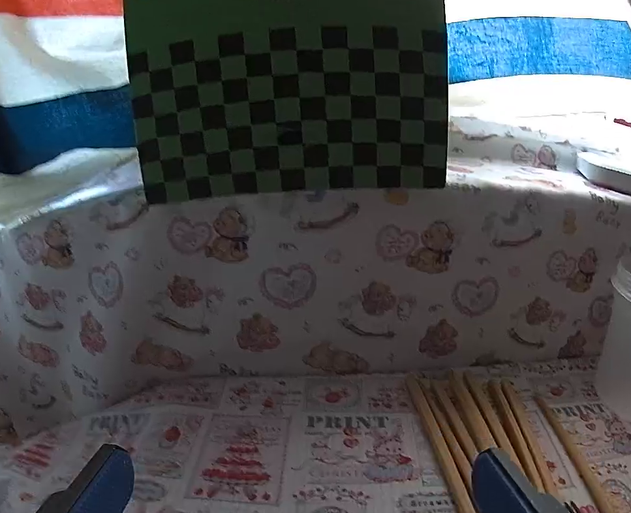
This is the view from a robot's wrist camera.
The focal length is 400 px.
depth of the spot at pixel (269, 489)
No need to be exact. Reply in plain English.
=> The distance from the camera to the spot at pixel (269, 489) is 19 cm.
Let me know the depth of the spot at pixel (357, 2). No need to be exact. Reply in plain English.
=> The distance between the lens and the spot at pixel (357, 2) is 18 cm.
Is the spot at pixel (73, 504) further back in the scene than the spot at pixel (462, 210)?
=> No
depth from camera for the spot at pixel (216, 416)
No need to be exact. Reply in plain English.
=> The distance from the camera to the spot at pixel (216, 416) is 25 cm.
